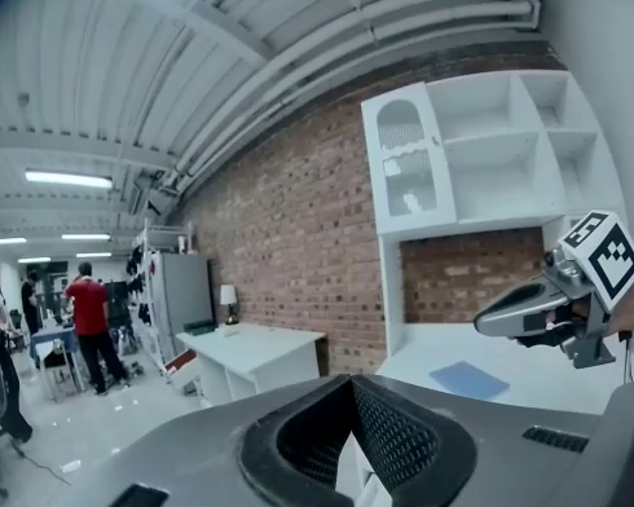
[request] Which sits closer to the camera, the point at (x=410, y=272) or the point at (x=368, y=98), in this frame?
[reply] The point at (x=410, y=272)
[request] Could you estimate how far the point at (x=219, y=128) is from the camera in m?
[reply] 1.690 metres
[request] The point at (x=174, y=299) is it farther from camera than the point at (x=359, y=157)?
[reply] Yes
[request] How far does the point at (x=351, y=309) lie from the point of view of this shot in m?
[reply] 1.168 metres
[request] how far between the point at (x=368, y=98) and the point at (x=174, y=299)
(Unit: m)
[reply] 2.430 metres
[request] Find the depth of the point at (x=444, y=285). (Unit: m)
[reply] 0.858 metres
